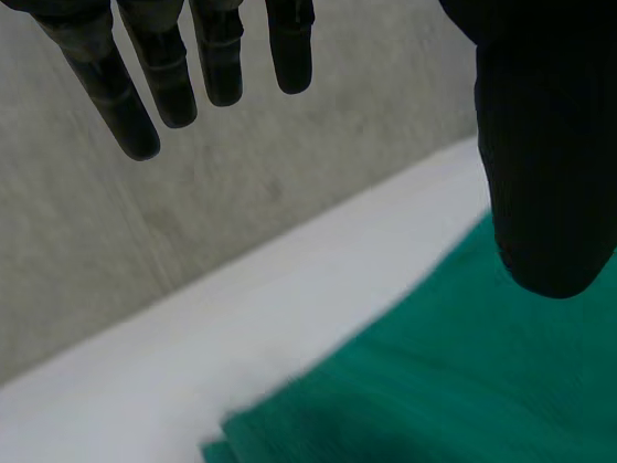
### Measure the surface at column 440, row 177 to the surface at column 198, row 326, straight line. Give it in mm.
461 millimetres

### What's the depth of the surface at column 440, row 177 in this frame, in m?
0.722 metres

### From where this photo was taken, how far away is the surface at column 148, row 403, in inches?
14.7 inches

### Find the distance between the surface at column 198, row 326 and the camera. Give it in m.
0.487 metres

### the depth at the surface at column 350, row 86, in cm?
75.7 centimetres

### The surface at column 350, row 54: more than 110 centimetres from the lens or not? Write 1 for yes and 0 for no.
0

